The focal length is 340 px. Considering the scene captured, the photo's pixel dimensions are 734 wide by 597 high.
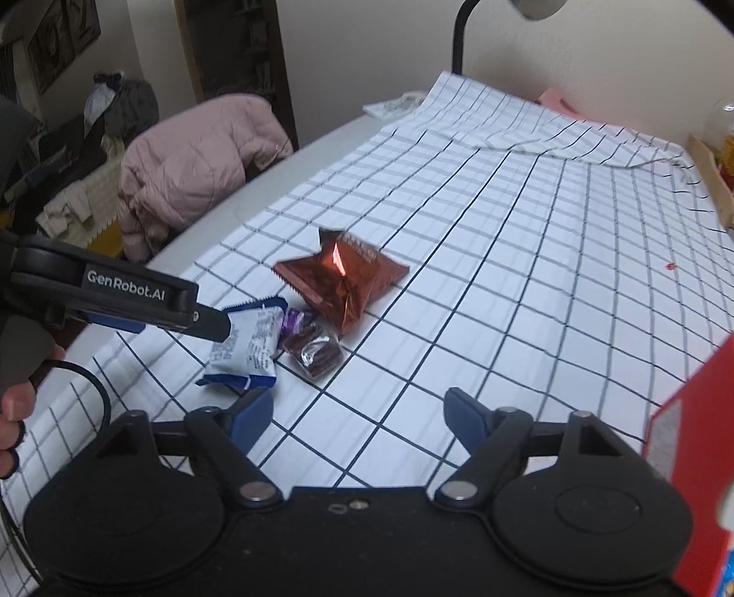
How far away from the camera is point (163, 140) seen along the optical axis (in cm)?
79.3

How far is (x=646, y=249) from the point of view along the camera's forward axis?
0.320 m

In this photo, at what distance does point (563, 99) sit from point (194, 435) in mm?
994

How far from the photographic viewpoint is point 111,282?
0.374 feet

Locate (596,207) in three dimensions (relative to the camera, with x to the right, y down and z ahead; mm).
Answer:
(332, -149, 381)

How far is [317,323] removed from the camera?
27.6 centimetres

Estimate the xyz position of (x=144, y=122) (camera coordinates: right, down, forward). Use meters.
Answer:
(-1.176, -1.031, 1.366)

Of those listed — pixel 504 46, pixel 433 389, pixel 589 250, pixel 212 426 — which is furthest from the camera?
pixel 504 46

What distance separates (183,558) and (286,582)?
16 mm

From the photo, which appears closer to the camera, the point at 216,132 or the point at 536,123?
the point at 536,123

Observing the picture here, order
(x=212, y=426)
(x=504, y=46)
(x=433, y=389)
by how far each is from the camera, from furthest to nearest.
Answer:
(x=504, y=46) → (x=433, y=389) → (x=212, y=426)

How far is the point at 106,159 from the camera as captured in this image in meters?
1.278

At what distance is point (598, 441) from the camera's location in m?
0.069

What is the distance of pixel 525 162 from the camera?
1.542ft

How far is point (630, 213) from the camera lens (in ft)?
1.222

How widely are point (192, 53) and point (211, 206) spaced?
5.065ft

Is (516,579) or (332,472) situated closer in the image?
(516,579)

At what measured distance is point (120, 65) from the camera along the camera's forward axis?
123.6 cm

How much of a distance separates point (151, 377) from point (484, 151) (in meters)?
0.557

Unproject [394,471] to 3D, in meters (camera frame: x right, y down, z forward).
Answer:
(0.021, 0.099, 0.197)

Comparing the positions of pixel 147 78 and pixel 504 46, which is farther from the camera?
pixel 147 78

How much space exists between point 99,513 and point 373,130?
66.3cm

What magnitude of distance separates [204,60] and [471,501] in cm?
354.3
